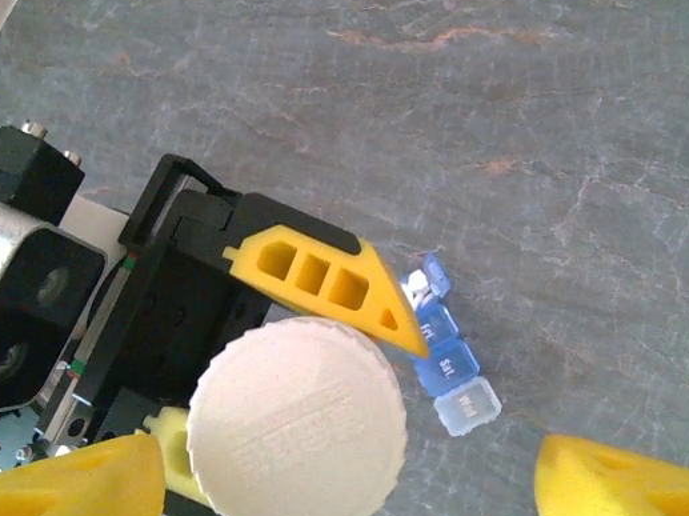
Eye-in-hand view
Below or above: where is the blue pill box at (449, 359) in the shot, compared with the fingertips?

above

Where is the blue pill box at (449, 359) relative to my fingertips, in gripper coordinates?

right 7.0 cm, then down 14.4 cm, then forward 22.5 cm

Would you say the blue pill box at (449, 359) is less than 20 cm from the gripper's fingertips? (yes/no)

no

